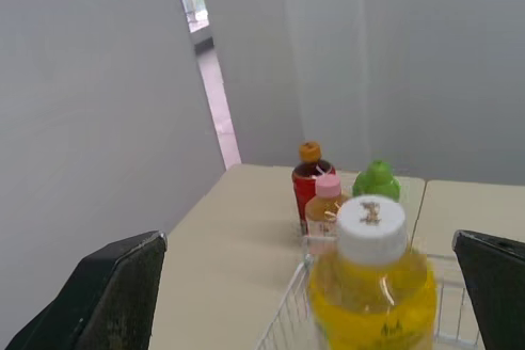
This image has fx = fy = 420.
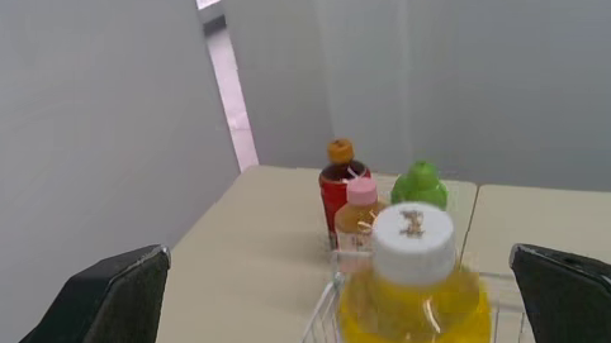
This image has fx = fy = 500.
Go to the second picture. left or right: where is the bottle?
Right

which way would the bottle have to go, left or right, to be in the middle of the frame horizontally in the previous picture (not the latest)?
Left

